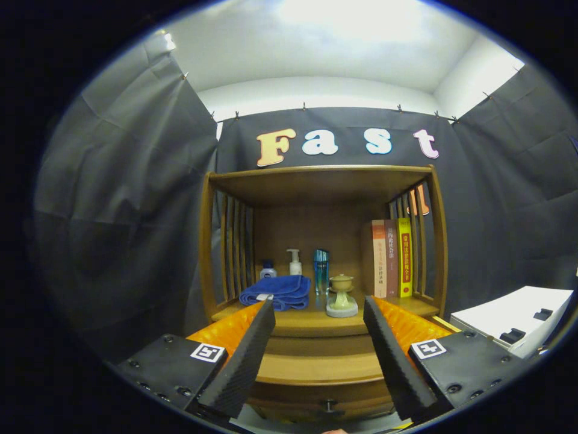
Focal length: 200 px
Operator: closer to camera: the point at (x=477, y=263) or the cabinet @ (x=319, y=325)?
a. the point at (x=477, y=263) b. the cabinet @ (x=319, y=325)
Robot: b
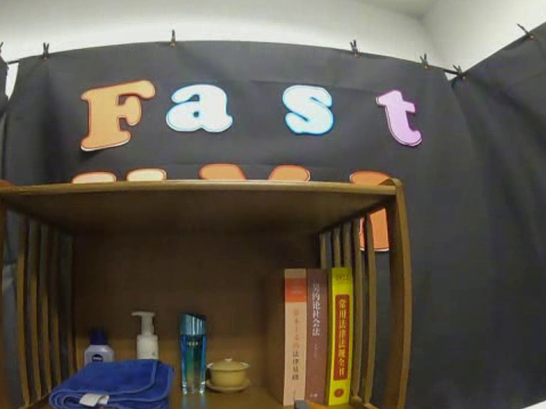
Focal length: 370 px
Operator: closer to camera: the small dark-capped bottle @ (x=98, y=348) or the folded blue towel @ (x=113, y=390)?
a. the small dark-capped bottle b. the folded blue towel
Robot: b
